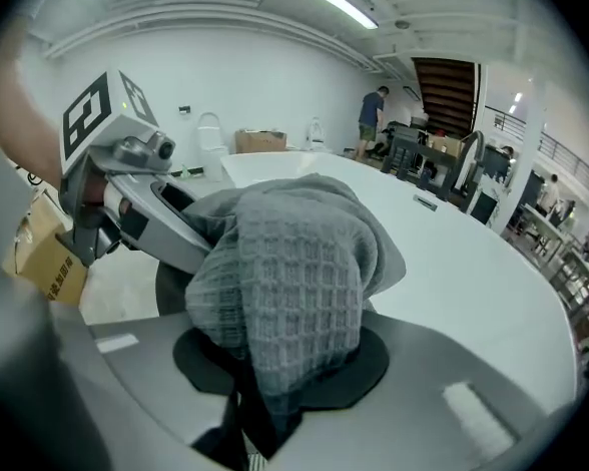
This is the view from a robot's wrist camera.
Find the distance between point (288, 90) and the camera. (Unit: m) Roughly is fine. Around 2.03 m.
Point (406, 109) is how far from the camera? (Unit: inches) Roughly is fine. Around 123 in.
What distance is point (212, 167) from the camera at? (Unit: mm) Around 1774 mm.
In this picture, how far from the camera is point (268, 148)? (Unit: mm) Around 1821 mm.
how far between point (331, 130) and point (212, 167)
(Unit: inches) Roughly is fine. Around 106 in.
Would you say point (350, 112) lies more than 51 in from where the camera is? Yes.
